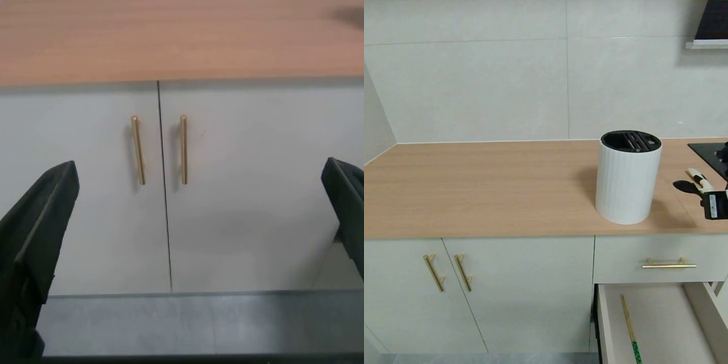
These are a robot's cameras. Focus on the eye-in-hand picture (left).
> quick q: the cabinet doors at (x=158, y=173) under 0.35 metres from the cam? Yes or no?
no
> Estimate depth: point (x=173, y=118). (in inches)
21.7 inches
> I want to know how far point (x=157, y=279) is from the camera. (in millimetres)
904 millimetres
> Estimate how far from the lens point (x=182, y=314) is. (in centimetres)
101.3 centimetres
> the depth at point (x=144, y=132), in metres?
0.569 metres
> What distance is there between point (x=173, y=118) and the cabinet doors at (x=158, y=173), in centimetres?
12.6 centimetres
